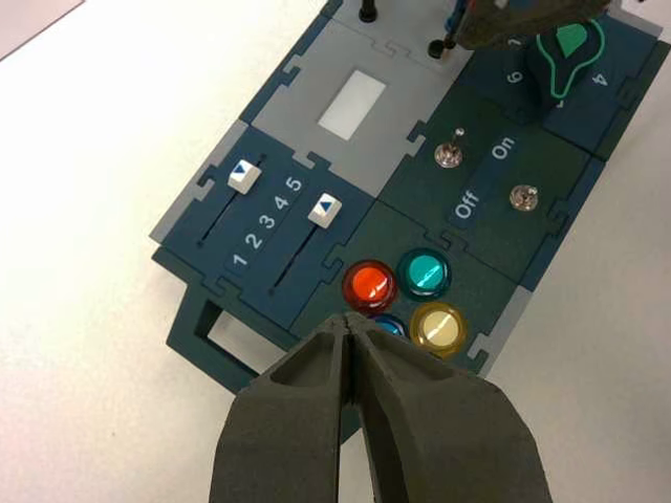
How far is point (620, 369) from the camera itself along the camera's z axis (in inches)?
13.61

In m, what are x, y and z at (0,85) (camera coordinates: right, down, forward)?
(-0.320, -0.159, 0.418)

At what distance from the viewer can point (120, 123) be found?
1.327ft

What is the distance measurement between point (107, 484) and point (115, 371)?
8.3 cm

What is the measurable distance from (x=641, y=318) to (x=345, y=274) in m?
0.243

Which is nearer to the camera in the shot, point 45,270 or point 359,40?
point 359,40

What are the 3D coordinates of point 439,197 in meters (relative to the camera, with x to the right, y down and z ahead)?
(0.065, -0.034, 0.290)

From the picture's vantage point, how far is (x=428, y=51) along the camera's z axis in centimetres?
31.5

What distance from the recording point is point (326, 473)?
0.069m

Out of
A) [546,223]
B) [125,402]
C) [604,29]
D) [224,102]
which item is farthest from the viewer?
[224,102]

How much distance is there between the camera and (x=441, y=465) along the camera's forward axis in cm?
7.0

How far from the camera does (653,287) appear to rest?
36.0cm

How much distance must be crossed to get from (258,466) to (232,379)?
20.7cm

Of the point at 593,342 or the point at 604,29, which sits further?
the point at 593,342

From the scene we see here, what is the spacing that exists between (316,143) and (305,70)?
0.056 meters

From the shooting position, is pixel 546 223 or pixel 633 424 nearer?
pixel 546 223

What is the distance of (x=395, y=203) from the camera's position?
29.0cm

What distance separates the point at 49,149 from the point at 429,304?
1.188ft

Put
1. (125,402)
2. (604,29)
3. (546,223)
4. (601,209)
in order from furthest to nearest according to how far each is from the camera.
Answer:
(601,209) > (125,402) > (604,29) > (546,223)

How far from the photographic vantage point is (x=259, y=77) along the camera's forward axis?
41.3 centimetres

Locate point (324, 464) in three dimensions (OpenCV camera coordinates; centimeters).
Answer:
(-0.2, 3.3, 6.9)

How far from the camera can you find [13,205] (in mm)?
387

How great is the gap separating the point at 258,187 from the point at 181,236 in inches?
2.30
